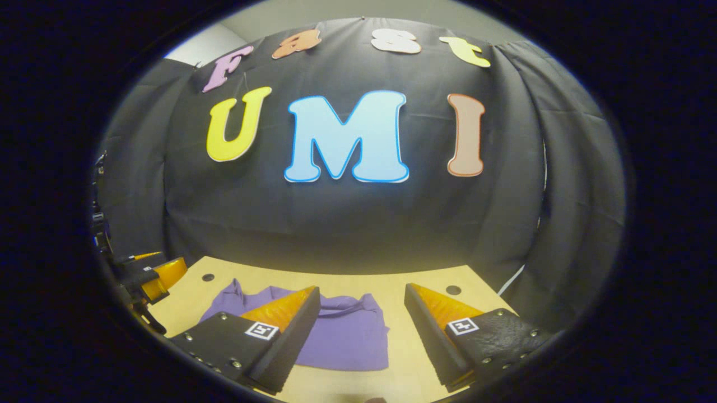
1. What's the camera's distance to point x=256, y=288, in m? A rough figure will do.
That's 0.45 meters.
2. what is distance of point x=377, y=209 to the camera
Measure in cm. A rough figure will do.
Approximately 51 centimeters.
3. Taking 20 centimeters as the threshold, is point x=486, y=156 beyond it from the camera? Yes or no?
Yes
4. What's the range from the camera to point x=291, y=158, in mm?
About 493 millimeters.
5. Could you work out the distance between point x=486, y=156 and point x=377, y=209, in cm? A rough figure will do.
Looks like 43 centimeters.
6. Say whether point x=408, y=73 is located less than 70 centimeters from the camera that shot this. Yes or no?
Yes
